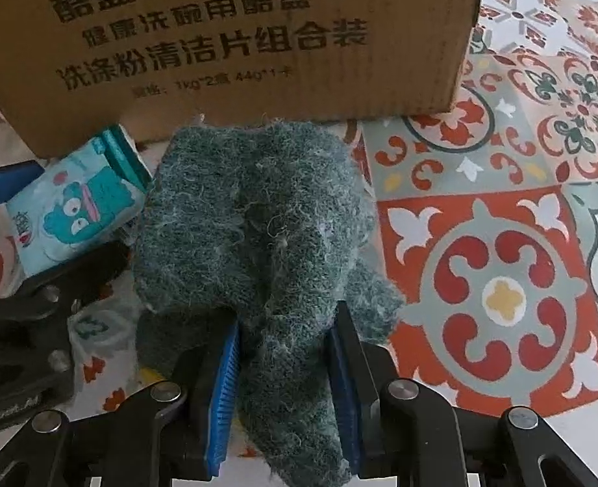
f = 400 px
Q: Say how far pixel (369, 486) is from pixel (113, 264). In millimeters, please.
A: Estimated: 133 millimeters.
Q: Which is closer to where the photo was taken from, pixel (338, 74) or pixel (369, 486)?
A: The nearer one is pixel (369, 486).
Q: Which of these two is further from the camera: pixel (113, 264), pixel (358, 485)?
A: Pixel (113, 264) sits farther back.
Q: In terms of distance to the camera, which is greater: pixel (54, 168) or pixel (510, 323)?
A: It would be pixel (54, 168).
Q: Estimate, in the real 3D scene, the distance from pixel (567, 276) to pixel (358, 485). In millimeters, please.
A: Around 119 millimeters.
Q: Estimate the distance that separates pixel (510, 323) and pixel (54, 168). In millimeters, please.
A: 209 millimeters or so.
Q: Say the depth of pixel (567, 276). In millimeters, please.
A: 144 millimeters or so.
